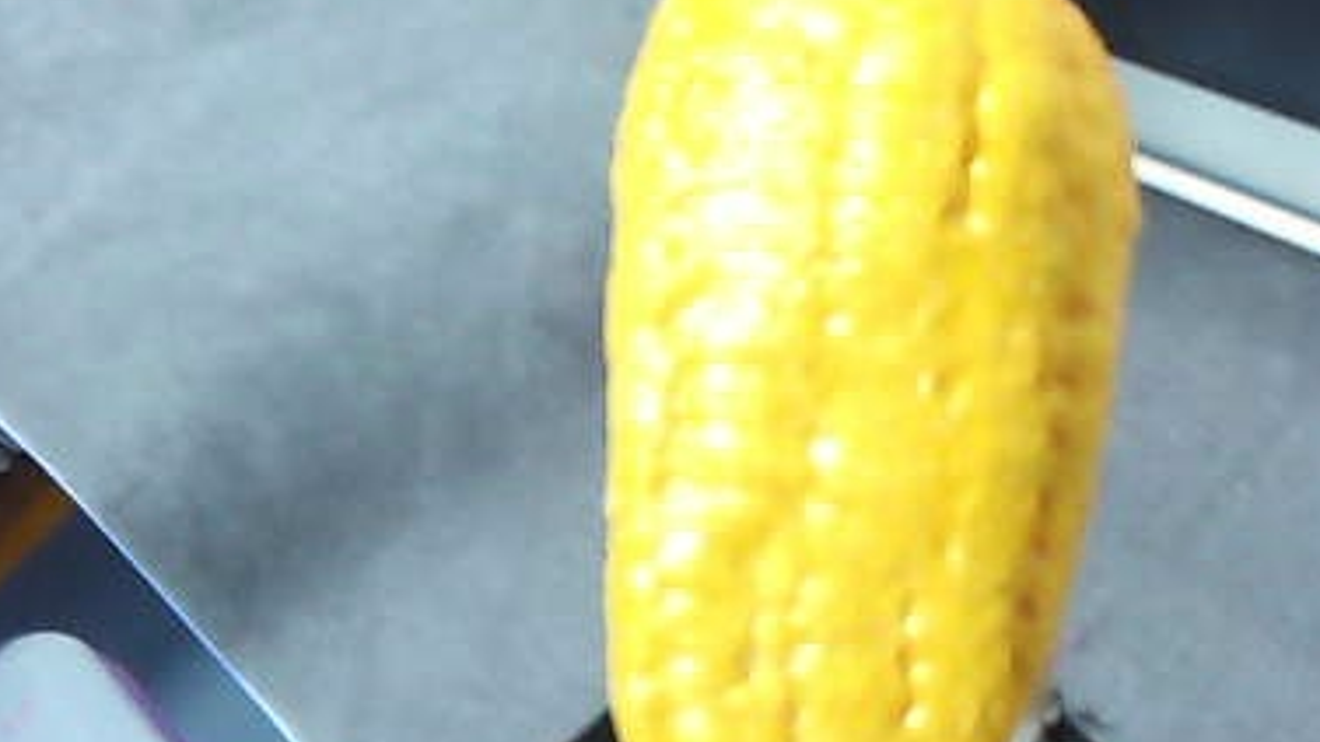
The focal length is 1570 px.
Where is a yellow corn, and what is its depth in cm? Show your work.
Position in the image: (870, 176)
Edges: (608, 573), (1063, 595)
Span in the image = sqrt((1063 - 608)^2 + (595 - 573)^2) = 456 px
Real span: about 3.3 cm
Distance = focal length * real span / span in the image = 1570 * 3.3 / 456 = 11.4 cm
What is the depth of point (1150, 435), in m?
0.41
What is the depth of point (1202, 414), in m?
0.41
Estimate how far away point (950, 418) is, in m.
0.11
